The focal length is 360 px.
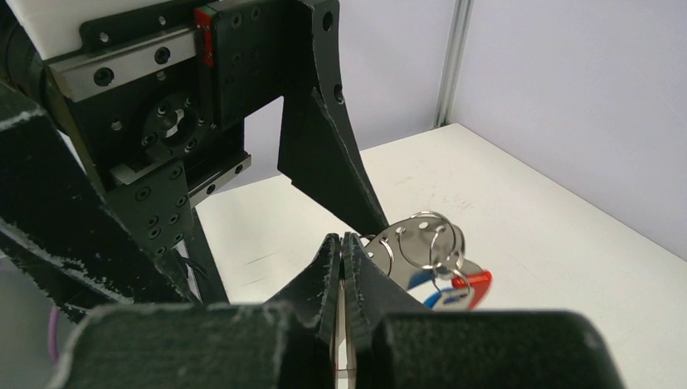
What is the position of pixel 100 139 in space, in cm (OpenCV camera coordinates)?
(-8.1, -1.8, 11.9)

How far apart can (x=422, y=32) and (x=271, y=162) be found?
0.45m

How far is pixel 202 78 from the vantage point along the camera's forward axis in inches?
5.33

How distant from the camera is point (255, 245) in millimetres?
618

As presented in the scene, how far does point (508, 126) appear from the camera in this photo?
833 mm

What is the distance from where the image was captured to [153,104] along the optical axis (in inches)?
5.12

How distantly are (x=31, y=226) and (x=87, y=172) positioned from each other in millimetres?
46

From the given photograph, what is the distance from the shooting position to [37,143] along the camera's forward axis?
7.8 centimetres

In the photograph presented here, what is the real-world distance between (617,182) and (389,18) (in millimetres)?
549

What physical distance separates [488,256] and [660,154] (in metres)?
0.33

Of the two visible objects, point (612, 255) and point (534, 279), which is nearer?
point (534, 279)

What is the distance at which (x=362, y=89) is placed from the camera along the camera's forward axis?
2.683ft

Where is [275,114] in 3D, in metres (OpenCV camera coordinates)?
(-0.141, -0.166, 0.740)

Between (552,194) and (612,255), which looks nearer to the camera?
(612,255)

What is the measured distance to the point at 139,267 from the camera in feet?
0.36

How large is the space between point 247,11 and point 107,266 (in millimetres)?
95

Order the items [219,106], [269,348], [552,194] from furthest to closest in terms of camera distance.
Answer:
[552,194], [219,106], [269,348]

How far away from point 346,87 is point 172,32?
27.71 inches

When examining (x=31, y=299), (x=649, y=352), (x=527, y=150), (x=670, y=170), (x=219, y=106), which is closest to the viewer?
(x=219, y=106)

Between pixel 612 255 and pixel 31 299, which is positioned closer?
pixel 31 299

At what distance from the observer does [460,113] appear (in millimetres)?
949

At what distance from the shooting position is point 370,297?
81 millimetres

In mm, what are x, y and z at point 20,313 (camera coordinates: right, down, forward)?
(-466, 172, 514)
